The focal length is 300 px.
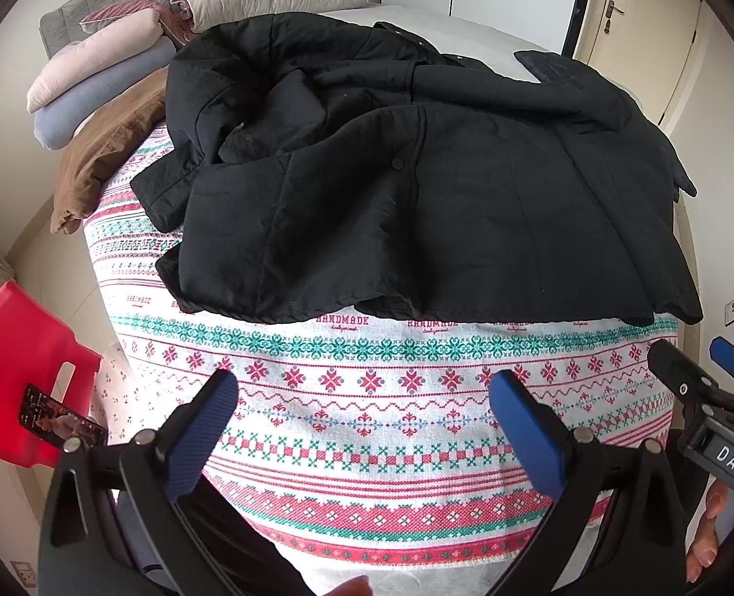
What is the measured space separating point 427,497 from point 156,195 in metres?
0.393

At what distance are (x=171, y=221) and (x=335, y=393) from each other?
0.252 metres

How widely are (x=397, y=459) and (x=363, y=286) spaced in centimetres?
11.7

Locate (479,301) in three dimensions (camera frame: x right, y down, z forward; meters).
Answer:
(0.081, 0.003, 0.206)

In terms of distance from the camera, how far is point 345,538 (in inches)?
6.02

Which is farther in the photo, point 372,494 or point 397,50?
point 397,50

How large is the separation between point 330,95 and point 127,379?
0.396 meters

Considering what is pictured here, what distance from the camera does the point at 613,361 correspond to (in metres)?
0.201

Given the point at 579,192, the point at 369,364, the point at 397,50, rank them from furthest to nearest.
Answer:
the point at 397,50 → the point at 579,192 → the point at 369,364

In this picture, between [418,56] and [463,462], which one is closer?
[463,462]

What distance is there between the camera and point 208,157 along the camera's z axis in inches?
10.31

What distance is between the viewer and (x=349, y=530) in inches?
6.15

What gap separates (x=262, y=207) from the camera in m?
0.173

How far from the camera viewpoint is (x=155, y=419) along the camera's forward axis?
197 millimetres

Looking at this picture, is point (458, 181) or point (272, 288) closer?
point (272, 288)

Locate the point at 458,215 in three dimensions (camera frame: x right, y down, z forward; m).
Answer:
(0.079, -0.071, 0.244)

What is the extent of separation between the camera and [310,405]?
0.657ft

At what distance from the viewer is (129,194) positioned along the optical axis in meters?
0.320

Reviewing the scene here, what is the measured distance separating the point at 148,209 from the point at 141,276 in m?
0.079

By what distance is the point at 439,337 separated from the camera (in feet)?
0.713

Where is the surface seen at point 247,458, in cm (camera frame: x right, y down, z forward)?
(-8.5, 11.5, 17.9)

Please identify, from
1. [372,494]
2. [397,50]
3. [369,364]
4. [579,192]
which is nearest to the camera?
[372,494]

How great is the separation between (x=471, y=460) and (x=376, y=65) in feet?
1.476
